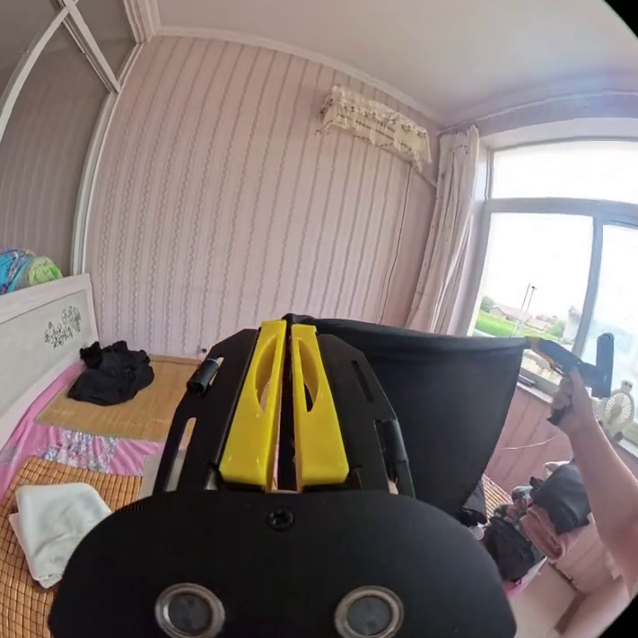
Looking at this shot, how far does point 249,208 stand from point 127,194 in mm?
795

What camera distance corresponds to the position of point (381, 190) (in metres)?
1.74

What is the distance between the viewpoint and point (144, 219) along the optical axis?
4.111 ft

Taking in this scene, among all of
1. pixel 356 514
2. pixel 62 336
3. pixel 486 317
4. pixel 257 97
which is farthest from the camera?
pixel 486 317

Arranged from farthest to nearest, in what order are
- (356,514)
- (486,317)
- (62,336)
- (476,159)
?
(486,317) → (476,159) → (62,336) → (356,514)

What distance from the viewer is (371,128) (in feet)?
4.86

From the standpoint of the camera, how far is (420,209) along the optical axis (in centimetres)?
191.4

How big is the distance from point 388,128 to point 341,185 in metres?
0.59

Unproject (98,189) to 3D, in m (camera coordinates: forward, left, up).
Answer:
(1.065, 1.358, 0.830)

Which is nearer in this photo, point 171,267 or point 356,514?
point 356,514

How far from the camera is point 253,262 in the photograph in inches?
62.40

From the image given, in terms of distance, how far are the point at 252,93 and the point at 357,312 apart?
1755mm

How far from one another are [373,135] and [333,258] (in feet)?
3.17

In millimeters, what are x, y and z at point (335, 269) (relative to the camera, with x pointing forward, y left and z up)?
(1804, -120, 354)

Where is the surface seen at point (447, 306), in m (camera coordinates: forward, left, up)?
(2.001, -1.085, 0.105)

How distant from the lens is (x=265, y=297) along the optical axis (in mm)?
1685

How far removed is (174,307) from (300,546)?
1730mm

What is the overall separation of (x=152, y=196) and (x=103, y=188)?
1.164 ft

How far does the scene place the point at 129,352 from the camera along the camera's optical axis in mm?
1327

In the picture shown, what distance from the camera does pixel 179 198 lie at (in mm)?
1293

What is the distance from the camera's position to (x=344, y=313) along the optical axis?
1918 mm

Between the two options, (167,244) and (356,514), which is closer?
(356,514)
